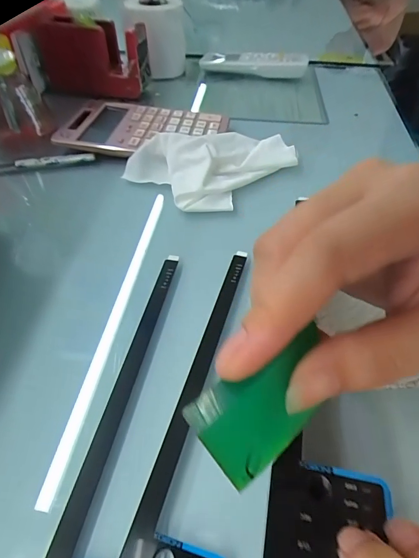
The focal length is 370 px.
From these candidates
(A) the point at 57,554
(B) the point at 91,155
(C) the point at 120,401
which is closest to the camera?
(A) the point at 57,554

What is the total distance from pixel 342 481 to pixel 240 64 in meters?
0.566

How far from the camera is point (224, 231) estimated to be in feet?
1.000

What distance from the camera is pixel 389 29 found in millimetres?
1466

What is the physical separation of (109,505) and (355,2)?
5.898ft

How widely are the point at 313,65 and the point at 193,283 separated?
47.4 centimetres

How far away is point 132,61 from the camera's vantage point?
18.20 inches

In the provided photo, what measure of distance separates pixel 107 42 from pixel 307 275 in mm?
482

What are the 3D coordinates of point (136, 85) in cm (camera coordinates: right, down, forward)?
(-9.6, -25.6, 48.3)

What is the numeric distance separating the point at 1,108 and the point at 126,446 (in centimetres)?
36.3

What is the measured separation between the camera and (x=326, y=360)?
114 millimetres

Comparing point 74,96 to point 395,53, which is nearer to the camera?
point 74,96

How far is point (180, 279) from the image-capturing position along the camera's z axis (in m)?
0.273

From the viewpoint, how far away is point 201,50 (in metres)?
2.522

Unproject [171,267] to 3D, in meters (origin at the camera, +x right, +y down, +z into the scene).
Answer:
(-0.029, -0.009, 0.279)

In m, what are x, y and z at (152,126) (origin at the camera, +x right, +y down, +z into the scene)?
(-0.064, -0.170, 0.410)

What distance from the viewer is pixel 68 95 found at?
50.8cm

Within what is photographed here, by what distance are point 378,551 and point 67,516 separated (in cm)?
13.3

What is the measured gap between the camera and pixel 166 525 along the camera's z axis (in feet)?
0.551

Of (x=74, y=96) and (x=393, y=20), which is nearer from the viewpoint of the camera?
(x=74, y=96)

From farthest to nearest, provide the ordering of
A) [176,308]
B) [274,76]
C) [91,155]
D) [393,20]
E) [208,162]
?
[393,20] > [274,76] > [91,155] > [208,162] > [176,308]

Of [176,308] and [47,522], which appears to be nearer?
[47,522]

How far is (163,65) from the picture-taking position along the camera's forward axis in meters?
0.620
